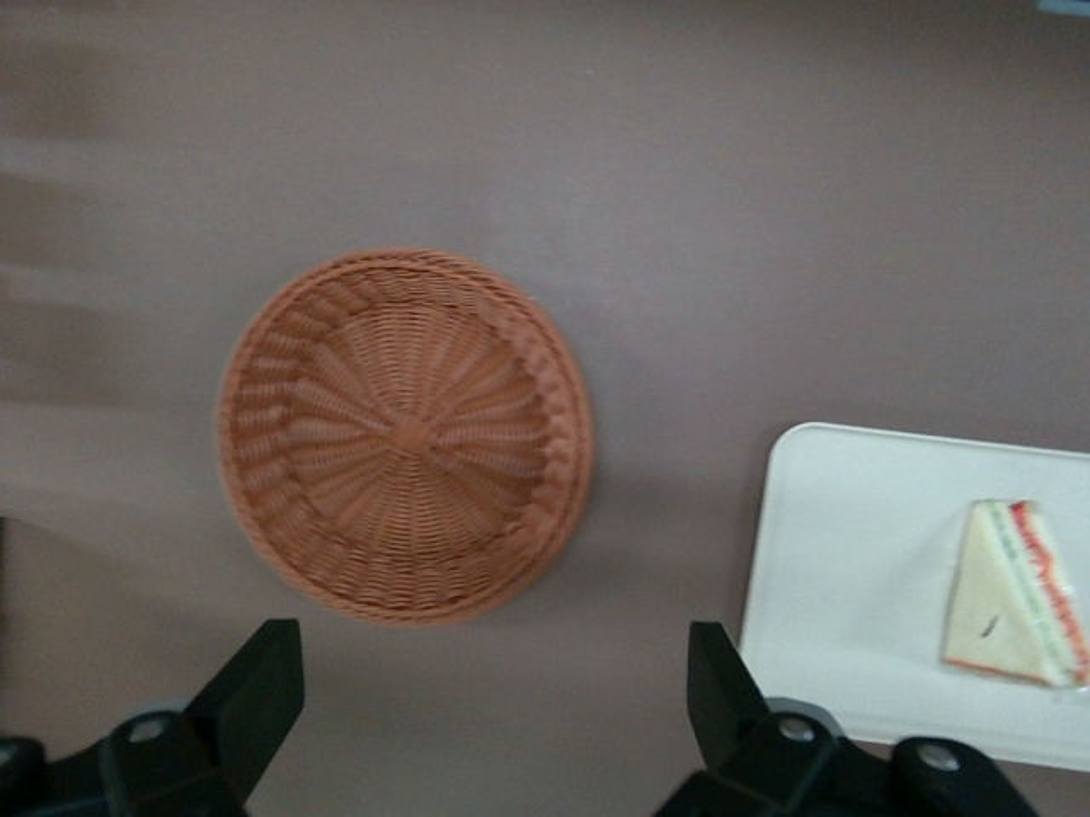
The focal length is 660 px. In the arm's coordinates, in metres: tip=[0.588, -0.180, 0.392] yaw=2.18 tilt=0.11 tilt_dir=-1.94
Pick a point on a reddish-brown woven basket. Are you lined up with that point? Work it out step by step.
Reddish-brown woven basket: pixel (404, 433)
Spot straight below the gripper: (559, 449)
Error right in the image ~ -0.129 m
Error up in the image ~ 0.011 m
Image right, in the arm's axes = (cos(yaw), sin(yaw)) = (cos(2.18), sin(2.18)) = (-0.572, 0.820)
Image up, in the arm's axes = (-sin(yaw), cos(yaw)) = (-0.820, -0.572)
Move = error right * image right + error up * image up = -0.129 * (-0.572, 0.820) + 0.011 * (-0.820, -0.572) = (0.065, -0.112) m
Goal = tip + move = (0.588, -0.180) + (0.065, -0.112) = (0.653, -0.292) m
Distance to move = sqrt(0.065**2 + (-0.112)**2) = 0.129 m
Lined up (within 0.02 m)? 0.129 >= 0.02, so no
